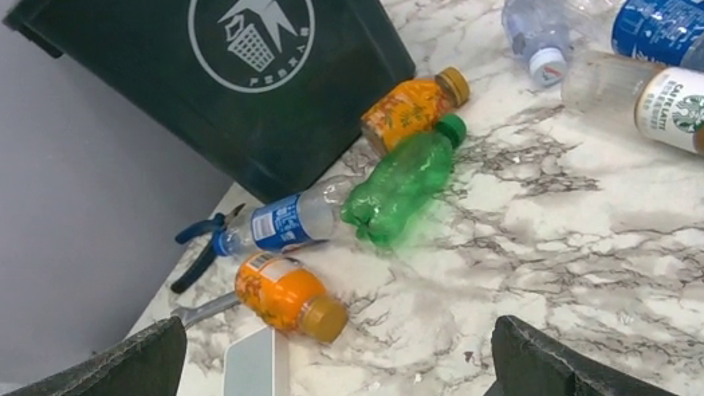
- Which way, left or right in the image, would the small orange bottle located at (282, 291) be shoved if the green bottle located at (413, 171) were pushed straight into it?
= left
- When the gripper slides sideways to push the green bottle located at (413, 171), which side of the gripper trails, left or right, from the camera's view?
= left
